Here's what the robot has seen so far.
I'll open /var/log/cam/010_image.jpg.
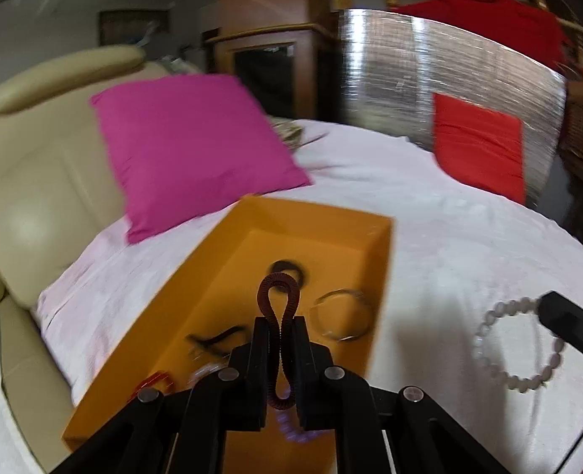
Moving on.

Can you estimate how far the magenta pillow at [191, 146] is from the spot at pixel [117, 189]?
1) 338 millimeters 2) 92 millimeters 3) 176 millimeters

3)

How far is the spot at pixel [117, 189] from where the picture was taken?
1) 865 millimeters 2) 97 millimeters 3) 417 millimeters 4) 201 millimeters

3)

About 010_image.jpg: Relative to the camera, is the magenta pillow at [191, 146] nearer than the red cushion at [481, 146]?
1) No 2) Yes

2)

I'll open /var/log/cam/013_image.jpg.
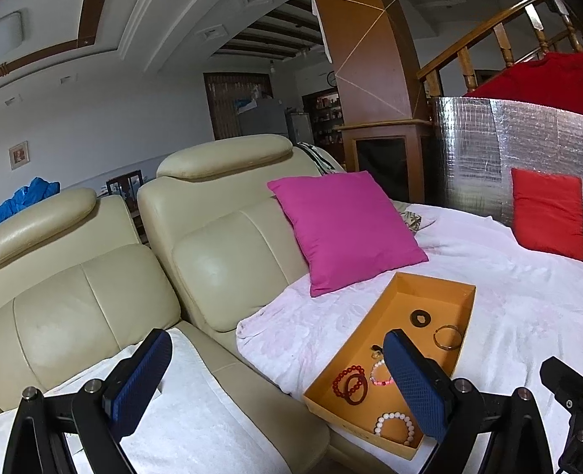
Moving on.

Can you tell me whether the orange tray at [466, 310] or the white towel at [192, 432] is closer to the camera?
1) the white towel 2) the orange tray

1)

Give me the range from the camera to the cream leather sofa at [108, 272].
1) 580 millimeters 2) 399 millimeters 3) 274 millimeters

1)

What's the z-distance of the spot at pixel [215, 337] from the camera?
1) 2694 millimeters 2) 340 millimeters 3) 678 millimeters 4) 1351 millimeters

3)

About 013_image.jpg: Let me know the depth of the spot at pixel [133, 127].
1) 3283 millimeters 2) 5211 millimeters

1)

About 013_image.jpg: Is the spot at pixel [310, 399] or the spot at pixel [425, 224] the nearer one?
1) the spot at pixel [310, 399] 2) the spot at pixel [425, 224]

1)

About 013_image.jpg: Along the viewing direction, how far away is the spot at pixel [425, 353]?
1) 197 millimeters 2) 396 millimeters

2)

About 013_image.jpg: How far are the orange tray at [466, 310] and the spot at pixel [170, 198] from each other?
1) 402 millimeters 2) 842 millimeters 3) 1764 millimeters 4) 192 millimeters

2)

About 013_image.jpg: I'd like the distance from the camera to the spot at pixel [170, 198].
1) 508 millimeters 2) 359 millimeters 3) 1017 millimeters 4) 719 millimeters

4)

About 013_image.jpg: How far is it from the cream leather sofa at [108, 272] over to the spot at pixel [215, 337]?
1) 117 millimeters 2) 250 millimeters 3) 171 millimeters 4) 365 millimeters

4)

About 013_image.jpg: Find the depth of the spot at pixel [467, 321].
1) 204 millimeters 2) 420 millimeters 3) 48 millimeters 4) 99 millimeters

2)

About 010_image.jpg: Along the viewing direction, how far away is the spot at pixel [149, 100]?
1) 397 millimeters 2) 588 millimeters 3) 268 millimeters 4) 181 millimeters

1)

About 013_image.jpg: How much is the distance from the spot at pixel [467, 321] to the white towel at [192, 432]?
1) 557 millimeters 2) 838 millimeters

1)

